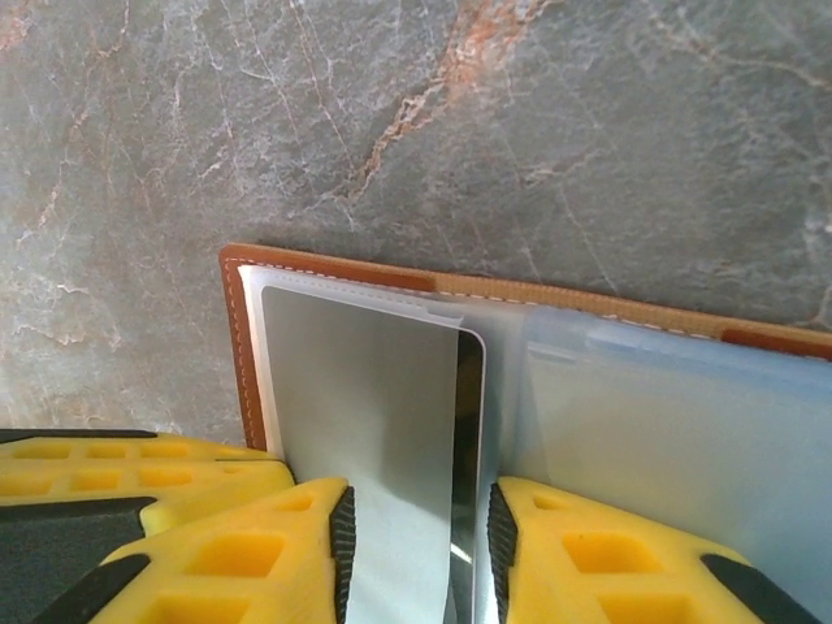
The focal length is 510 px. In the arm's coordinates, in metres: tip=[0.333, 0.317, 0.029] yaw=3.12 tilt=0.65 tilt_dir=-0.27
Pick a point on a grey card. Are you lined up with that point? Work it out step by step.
Grey card: at (377, 390)
Where the gripper would land if lowered straight down: (437, 485)
Error right in the picture: about -0.013 m
Error up in the picture: about 0.017 m
Picture right, in the arm's axes = (cos(yaw), sin(yaw)) = (cos(3.12), sin(3.12)) = (-1.000, 0.022)
Picture up, in the arm's axes = (-sin(yaw), cos(yaw)) = (-0.022, -1.000)
Move = error right * picture right + error up * picture up = -0.013 * (-1.000, 0.022) + 0.017 * (-0.022, -1.000) = (0.013, -0.017) m
Goal = tip + move = (0.333, 0.317) + (0.013, -0.017) = (0.346, 0.300) m
Length of the move = sqrt(0.013^2 + (-0.017)^2) = 0.021 m
Lined up (within 0.02 m)? 0.021 >= 0.02, so no
